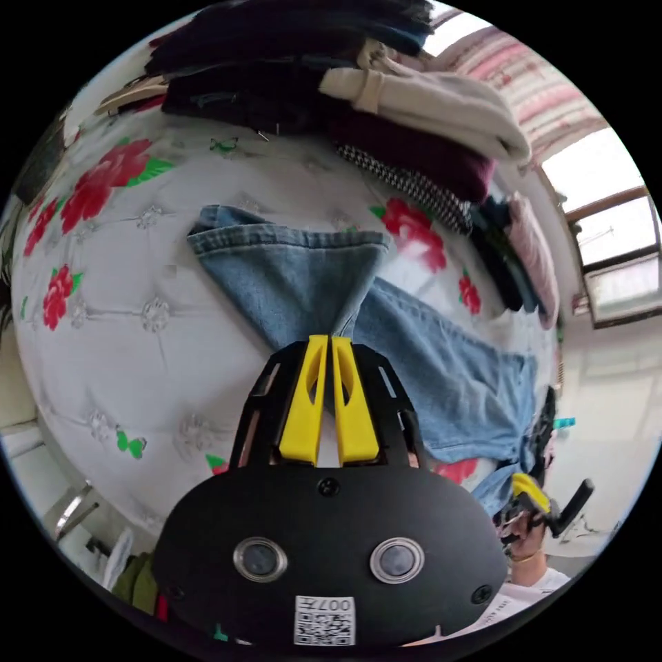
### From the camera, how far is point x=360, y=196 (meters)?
The camera is 0.236 meters from point x=360, y=196.

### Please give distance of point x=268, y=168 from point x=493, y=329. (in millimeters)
roughly 503 millimeters

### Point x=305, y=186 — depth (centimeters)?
The depth is 20.4 centimeters.

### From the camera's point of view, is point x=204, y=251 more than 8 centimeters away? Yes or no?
Yes.

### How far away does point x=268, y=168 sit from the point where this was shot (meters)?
0.186 meters, roughly.

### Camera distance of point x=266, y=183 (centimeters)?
It's about 18.4 centimeters away.

